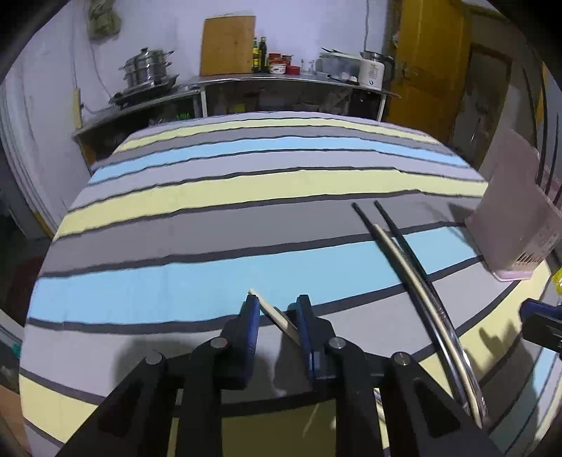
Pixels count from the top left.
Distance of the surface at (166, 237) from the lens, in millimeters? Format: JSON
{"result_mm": 159}
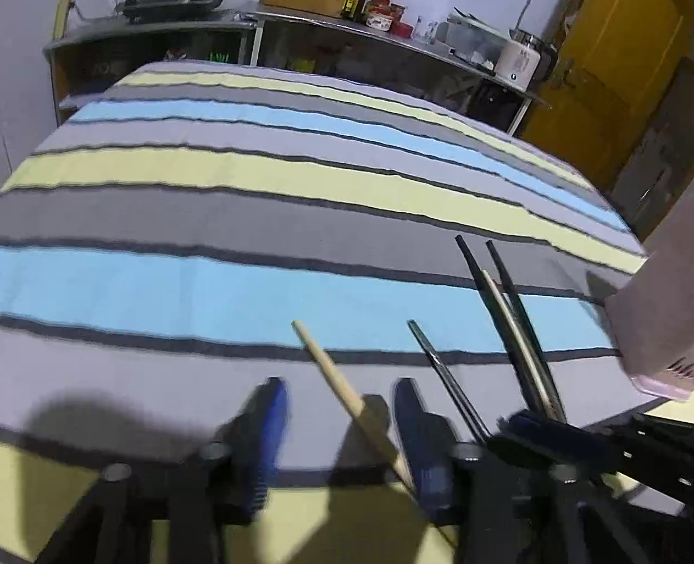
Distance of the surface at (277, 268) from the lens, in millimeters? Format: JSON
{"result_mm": 163}
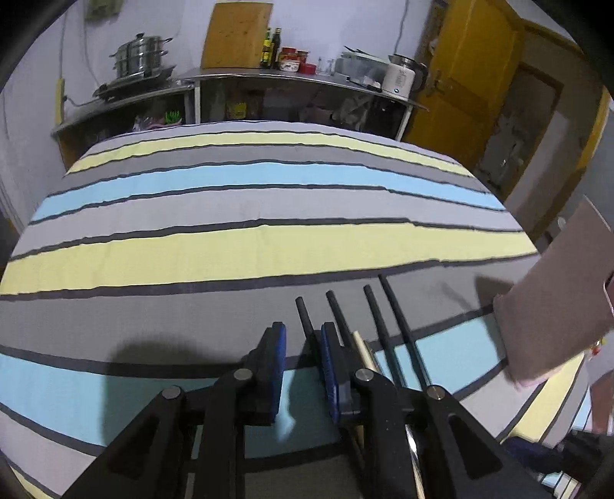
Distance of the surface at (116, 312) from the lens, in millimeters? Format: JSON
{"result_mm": 111}
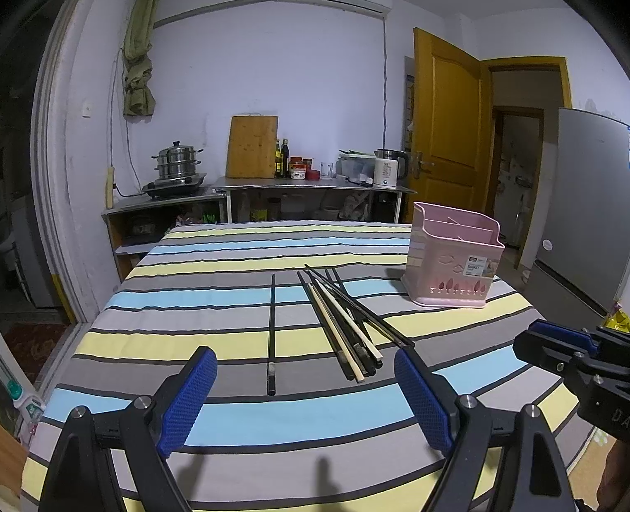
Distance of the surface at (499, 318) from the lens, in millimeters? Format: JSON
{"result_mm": 324}
